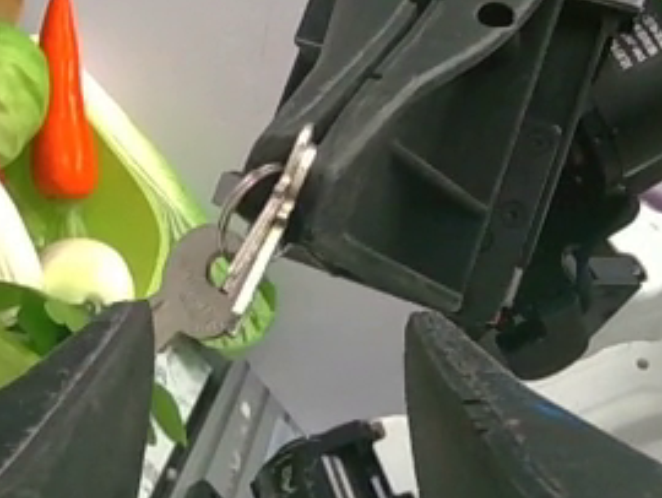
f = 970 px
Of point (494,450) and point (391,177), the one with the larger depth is point (391,177).
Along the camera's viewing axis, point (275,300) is 81.2 cm out.
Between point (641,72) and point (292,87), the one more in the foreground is point (292,87).
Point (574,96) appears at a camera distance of 24.2 cm.
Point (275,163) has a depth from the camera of 15.8 cm.
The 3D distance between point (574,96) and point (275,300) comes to 58.5 cm.
